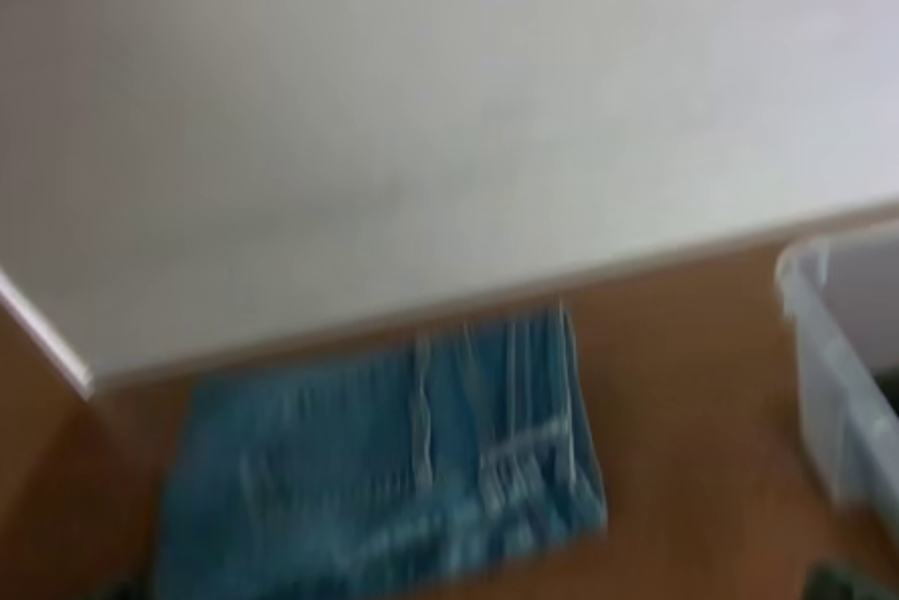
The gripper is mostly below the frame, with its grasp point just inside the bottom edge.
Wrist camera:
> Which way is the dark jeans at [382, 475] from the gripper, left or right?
Left.
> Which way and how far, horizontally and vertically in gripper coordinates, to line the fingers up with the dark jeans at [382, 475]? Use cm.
6.9 cm left, 18.8 cm down.
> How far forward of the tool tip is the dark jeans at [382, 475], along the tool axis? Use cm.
Around 29.2 cm.
